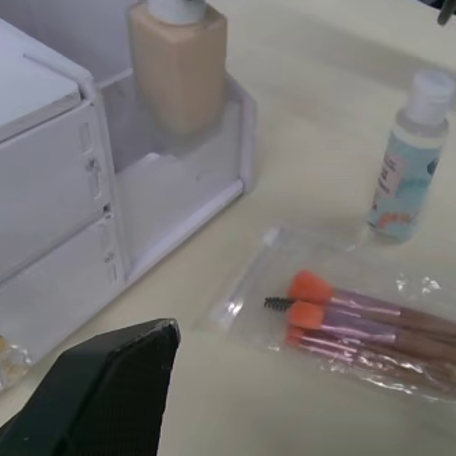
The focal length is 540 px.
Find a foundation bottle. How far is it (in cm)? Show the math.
Location: (174, 64)
Edge pixels: (131, 53), (225, 53)
Apparent size = 225 - 131 = 94 px
Real size ≈ 4.8 cm
Depth = focal length × real size / apparent size = 540 × 4.8 / 94 = 27.6 cm
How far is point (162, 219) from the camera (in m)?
0.298
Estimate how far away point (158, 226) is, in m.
0.296
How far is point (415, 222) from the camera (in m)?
0.352
